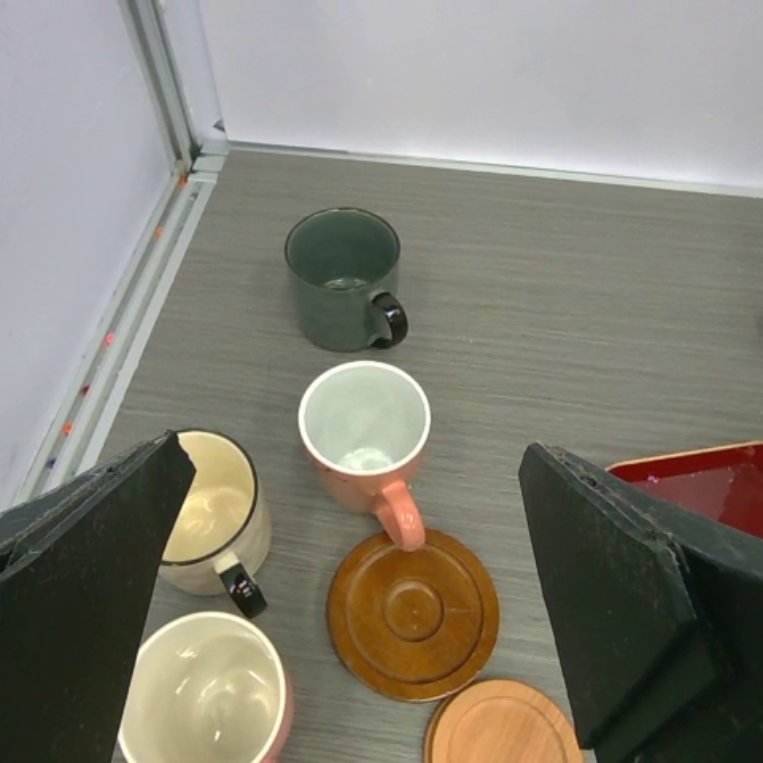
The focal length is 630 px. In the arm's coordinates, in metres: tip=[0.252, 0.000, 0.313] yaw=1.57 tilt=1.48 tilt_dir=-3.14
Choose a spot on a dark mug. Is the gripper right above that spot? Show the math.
Dark mug: pixel (340, 250)
Where the gripper would land: (365, 674)
Error right in the image ≈ -0.019 m
Error up in the image ≈ 0.326 m
Image right, in the arm's axes = (cos(yaw), sin(yaw)) = (cos(1.57), sin(1.57)) = (0.001, 1.000)
Image up, in the arm's axes = (-sin(yaw), cos(yaw)) = (-1.000, 0.001)
Move = error right × image right + error up × image up = -0.019 × (0.001, 1.000) + 0.326 × (-1.000, 0.001) = (-0.326, -0.019) m
Target = tip + move = (0.252, 0.000) + (-0.326, -0.019) = (-0.074, -0.019) m
Distance to move = √((-0.326)² + (-0.019)²) = 0.327 m
Lined up (within 0.02 m)? 0.327 ≥ 0.02, so no
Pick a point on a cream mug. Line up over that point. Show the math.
Cream mug: pixel (366, 412)
Where the gripper would land: (365, 674)
Error right in the image ≈ 0.002 m
Error up in the image ≈ 0.163 m
Image right, in the arm's axes = (cos(yaw), sin(yaw)) = (cos(1.57), sin(1.57)) = (0.001, 1.000)
Image up, in the arm's axes = (-sin(yaw), cos(yaw)) = (-1.000, 0.001)
Move = error right × image right + error up × image up = 0.002 × (0.001, 1.000) + 0.163 × (-1.000, 0.001) = (-0.163, 0.002) m
Target = tip + move = (0.252, 0.000) + (-0.163, 0.002) = (0.089, 0.002) m
Distance to move = √((-0.163)² + 0.002²) = 0.163 m
Lined up before the move (within 0.02 m)? 0.163 ≥ 0.02, so no
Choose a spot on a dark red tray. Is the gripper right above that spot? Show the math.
Dark red tray: pixel (757, 488)
Where the gripper would land: (365, 674)
Error right in the image ≈ 0.293 m
Error up in the image ≈ 0.127 m
Image right, in the arm's axes = (cos(yaw), sin(yaw)) = (cos(1.57), sin(1.57)) = (0.001, 1.000)
Image up, in the arm's axes = (-sin(yaw), cos(yaw)) = (-1.000, 0.001)
Move = error right × image right + error up × image up = 0.293 × (0.001, 1.000) + 0.127 × (-1.000, 0.001) = (-0.127, 0.293) m
Target = tip + move = (0.252, 0.000) + (-0.127, 0.293) = (0.125, 0.293) m
Distance to move = √((-0.127)² + 0.293²) = 0.319 m
Lined up (within 0.02 m)? 0.319 ≥ 0.02, so no
